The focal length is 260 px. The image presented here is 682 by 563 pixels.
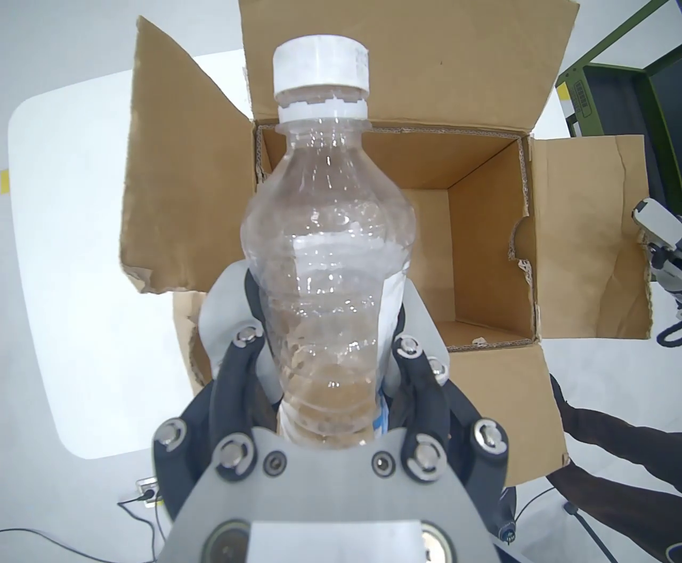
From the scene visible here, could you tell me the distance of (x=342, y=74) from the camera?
7.7 cm

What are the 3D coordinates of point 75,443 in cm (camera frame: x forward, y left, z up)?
(35.7, 39.7, -24.6)

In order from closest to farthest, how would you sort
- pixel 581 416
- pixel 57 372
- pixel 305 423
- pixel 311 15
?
pixel 305 423
pixel 311 15
pixel 57 372
pixel 581 416

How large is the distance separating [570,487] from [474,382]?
110.4 cm

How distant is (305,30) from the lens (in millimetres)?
170

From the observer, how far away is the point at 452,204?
39.7 cm

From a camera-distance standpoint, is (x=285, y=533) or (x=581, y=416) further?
(x=581, y=416)

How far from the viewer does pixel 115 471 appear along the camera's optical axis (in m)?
0.905

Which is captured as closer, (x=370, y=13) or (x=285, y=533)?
(x=285, y=533)

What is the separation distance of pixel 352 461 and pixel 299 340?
44 mm

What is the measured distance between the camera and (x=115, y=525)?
891 mm

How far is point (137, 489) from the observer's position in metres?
0.910

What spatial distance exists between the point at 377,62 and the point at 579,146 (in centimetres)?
23.6

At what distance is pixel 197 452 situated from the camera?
6.5cm

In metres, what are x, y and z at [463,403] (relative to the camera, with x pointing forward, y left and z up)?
(0.080, -0.042, -0.038)

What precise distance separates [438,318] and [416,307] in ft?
1.045

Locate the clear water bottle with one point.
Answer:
(325, 223)

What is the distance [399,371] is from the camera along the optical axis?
3.64 inches
